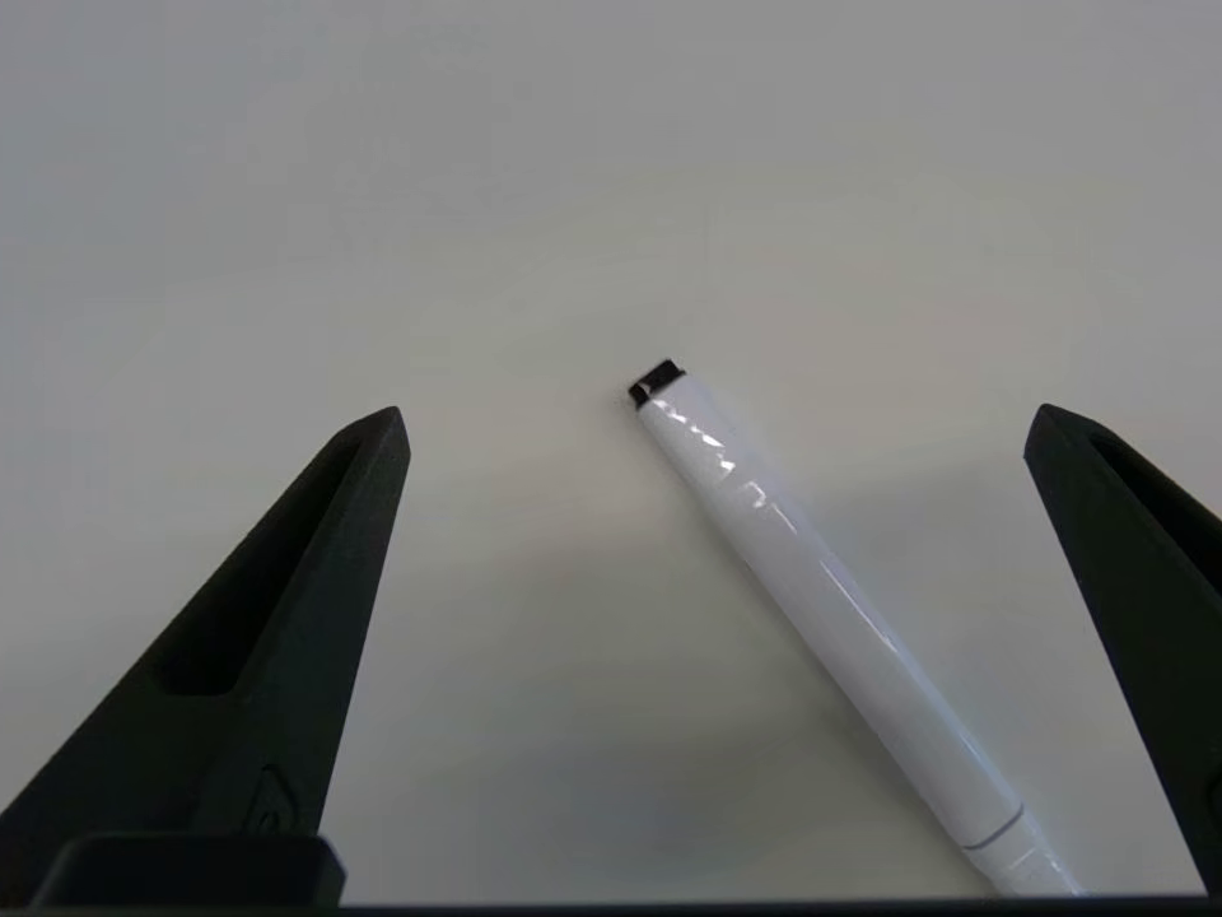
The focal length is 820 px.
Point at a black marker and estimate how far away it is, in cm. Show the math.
Pixel: (833, 624)
Endpoints: (821, 664), (880, 620)
Size in pixels = √((880 − 821)² + (664 − 620)²) = 74 px
Actual size ≈ 1.5 cm
Depth = focal length × actual size ÷ size in pixels = 820 × 1.5 ÷ 74 = 16.6 cm
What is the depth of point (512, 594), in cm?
17.9
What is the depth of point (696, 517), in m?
0.18
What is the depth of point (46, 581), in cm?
18.0
